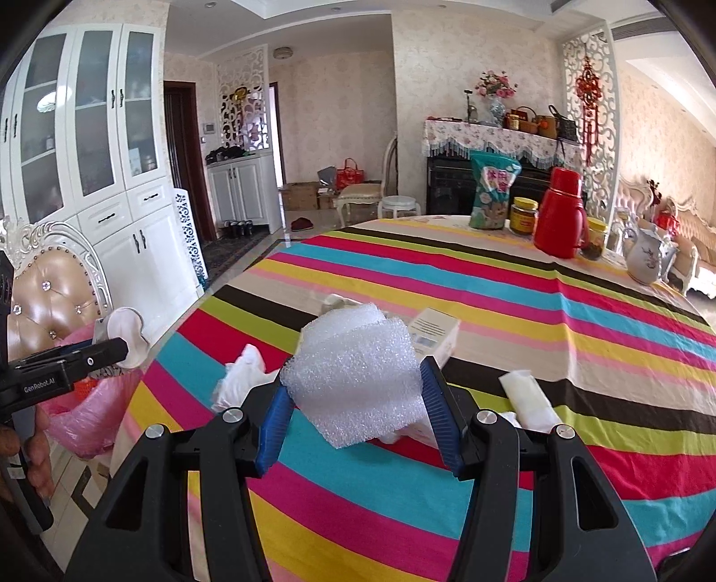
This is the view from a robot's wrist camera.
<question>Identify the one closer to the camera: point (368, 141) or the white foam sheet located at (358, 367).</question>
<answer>That's the white foam sheet located at (358, 367).</answer>
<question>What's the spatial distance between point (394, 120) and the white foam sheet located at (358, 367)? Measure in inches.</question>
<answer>About 160.9 inches apart.</answer>
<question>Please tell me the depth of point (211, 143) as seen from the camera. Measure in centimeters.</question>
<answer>Looks like 270.8 centimeters.</answer>
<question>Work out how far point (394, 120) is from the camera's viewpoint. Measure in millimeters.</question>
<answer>I'd say 3303 millimeters.</answer>
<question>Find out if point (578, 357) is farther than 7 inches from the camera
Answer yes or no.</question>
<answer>yes</answer>
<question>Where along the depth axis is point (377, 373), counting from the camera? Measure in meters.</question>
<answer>Approximately 0.104 meters.</answer>
